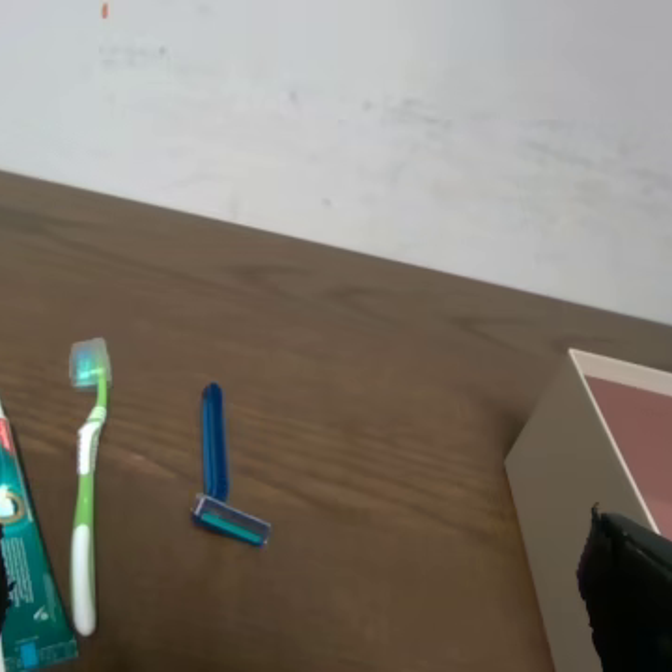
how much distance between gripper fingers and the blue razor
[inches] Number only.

9.3

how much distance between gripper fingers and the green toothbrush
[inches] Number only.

8.8

